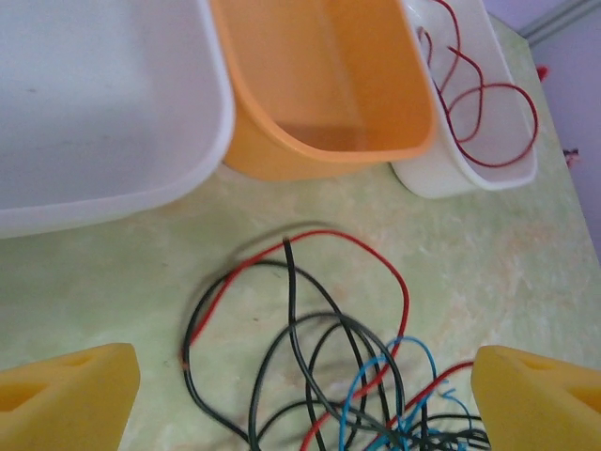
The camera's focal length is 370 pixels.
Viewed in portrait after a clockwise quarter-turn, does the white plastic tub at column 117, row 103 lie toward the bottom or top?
Top.
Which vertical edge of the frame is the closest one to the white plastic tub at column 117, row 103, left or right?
Left.
